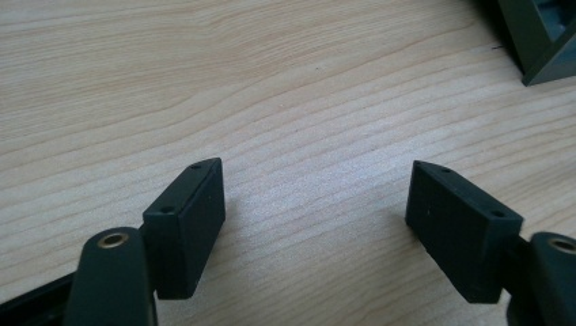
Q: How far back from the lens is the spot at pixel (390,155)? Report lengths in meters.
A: Close to 0.122 m.
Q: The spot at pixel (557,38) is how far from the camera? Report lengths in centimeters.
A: Maybe 12.7 cm.
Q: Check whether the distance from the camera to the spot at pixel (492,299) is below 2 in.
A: No
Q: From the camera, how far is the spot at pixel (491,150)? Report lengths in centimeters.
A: Somewhere near 12.3 cm.
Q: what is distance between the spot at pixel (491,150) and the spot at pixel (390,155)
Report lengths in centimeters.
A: My estimate is 4.3 cm.
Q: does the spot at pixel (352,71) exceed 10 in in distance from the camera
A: No
